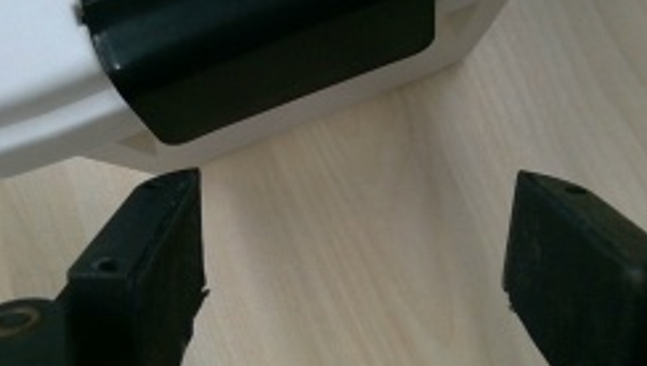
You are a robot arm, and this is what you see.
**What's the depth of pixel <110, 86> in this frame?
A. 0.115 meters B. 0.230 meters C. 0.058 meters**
A

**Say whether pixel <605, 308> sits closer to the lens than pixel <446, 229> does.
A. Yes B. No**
A

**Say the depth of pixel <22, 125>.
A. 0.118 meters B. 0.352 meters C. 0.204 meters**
A

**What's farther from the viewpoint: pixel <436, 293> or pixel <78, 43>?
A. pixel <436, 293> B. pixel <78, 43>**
A

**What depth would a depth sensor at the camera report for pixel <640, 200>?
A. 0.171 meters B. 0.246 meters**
B

